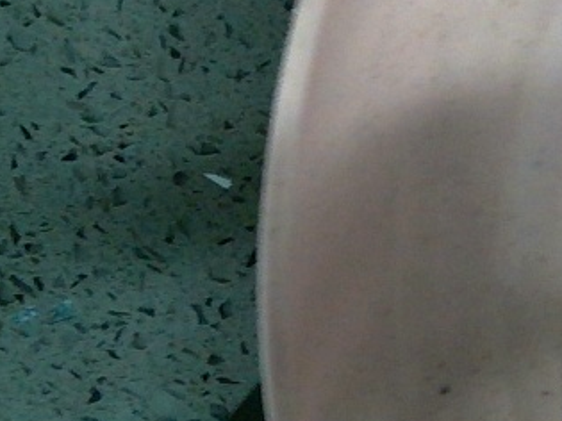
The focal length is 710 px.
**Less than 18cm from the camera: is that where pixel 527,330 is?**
Yes.

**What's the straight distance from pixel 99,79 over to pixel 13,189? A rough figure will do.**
The actual distance between pixel 99,79 and pixel 13,189 is close to 2cm.

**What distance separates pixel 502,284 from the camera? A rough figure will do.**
Pixel 502,284 sits 10cm from the camera.

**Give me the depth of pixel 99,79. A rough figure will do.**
The camera depth at pixel 99,79 is 10cm.

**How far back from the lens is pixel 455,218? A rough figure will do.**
Pixel 455,218 lies at roughly 10cm from the camera.

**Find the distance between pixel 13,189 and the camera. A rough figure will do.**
Pixel 13,189 is at a depth of 11cm.

